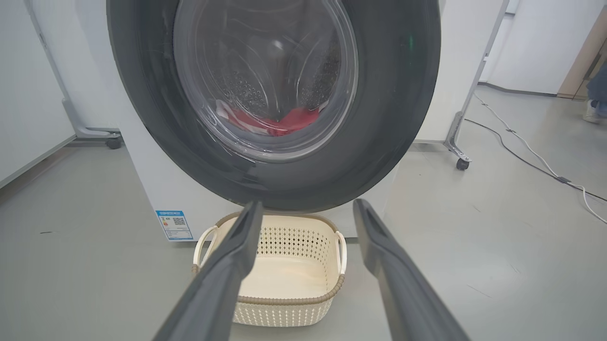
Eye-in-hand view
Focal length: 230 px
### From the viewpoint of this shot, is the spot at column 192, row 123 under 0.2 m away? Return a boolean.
False

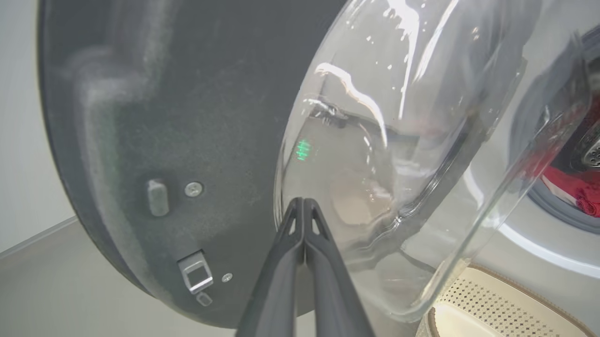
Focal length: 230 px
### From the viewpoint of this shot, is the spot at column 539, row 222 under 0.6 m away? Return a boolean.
True

